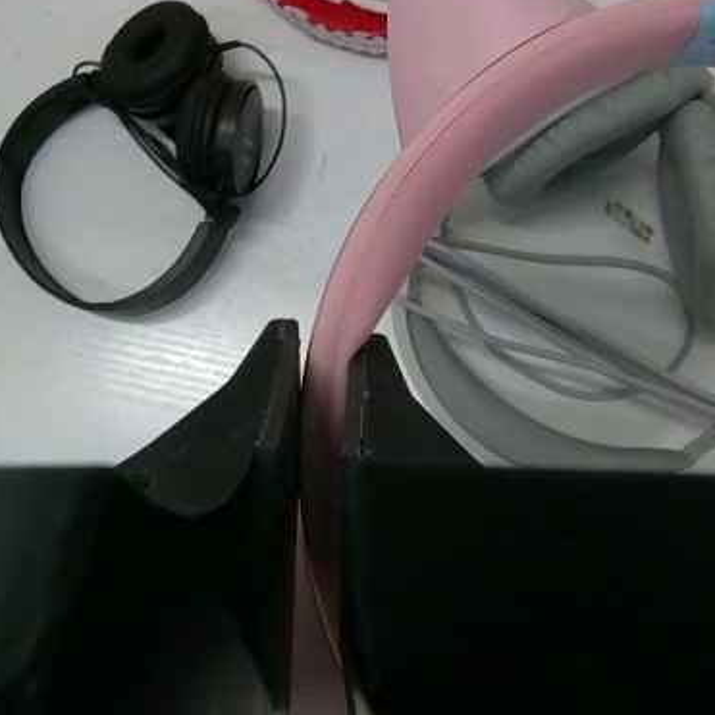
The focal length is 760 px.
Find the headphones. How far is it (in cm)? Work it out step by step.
Position in the image: (191, 116)
Edges: (50, 294), (211, 35)
Size in pixels = sqrt((211 - 50)^2 + (294 - 35)^2) = 305 px
Actual size ≈ 16.8 cm
Distance from the camera = focal length * actual size / size in pixels = 760 * 16.8 / 305 = 41.9 cm
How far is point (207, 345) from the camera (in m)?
0.422
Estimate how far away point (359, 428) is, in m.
0.093
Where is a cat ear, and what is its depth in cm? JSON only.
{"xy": [469, 0], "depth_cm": 14.5}
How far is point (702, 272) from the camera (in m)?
0.339
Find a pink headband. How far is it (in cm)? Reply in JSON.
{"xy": [496, 45], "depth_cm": 13.8}
